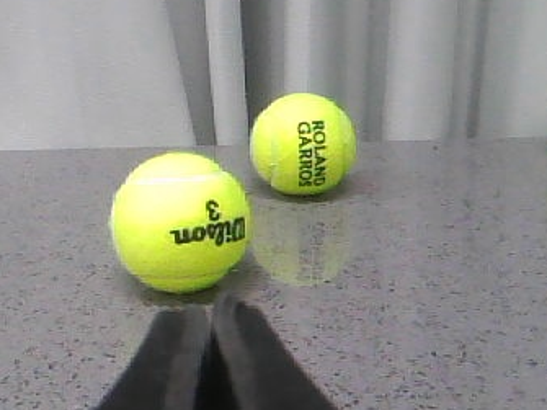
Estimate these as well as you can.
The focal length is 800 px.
Query: Quick check: the Wilson tennis ball at <182, 218> wider than 6 inches? Yes or no?
Result: No
